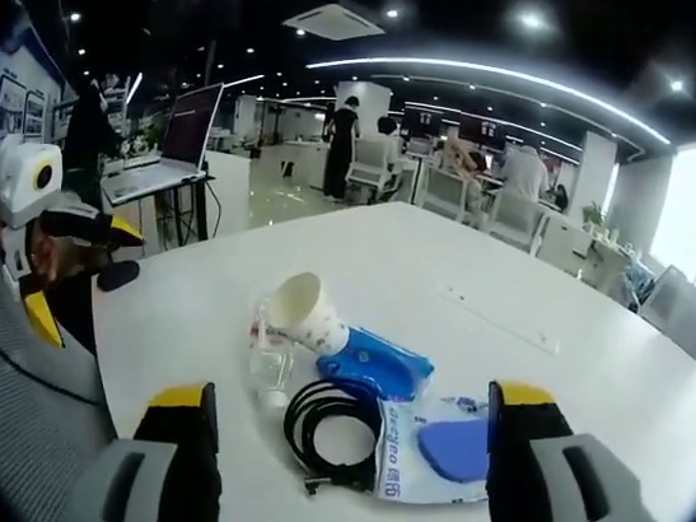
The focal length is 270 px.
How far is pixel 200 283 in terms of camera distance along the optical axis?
430mm

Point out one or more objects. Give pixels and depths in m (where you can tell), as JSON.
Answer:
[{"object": "printed plastic packet", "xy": [429, 451], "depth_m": 0.203}, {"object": "tipped paper cup", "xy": [308, 312], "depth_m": 0.254}, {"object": "wide white bench", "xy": [601, 378]}, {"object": "coiled black cable", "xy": [326, 429]}, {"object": "clear plastic bottle", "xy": [270, 359]}, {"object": "blue pouch", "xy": [379, 363], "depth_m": 0.309}]

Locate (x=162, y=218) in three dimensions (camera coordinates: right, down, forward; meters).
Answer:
(-1.519, -0.363, 1.801)

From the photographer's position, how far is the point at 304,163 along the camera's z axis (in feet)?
15.458

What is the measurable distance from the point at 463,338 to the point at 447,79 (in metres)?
5.574

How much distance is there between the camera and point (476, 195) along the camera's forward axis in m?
2.103

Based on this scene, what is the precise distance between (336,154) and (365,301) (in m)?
3.453

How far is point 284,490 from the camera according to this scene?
6.64 inches

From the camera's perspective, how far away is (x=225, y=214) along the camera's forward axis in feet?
6.439

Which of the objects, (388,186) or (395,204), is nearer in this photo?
(395,204)

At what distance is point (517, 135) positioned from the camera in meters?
4.254

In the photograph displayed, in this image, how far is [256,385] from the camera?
0.272 metres

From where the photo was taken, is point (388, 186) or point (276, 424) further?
point (388, 186)

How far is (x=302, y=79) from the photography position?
17.168 ft

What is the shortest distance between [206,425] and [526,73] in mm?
4468

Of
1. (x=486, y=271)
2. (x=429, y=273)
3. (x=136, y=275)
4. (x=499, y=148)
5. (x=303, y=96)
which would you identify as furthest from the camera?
(x=303, y=96)

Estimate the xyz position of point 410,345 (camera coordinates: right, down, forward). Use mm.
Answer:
(92, 125, 376)

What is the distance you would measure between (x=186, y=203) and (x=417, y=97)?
213.58 inches
